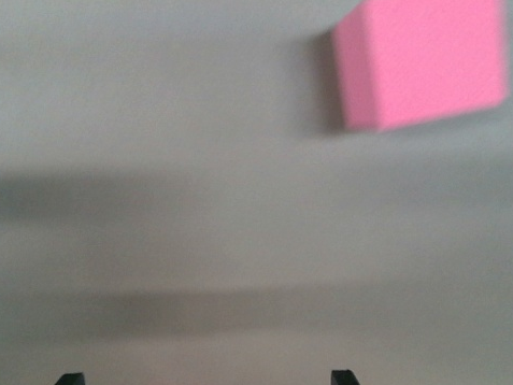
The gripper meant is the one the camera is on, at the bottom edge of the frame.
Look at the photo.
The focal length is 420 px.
how much to nudge the hand left or right for the pink block at 421,52
(Unit: millimeters) Tell me briefly.

Roughly 94 millimetres right.

For this image, determine the depth of the pink block at 421,52. (Unit: millimeters) Tell me briefly.

Somewhere near 188 millimetres.

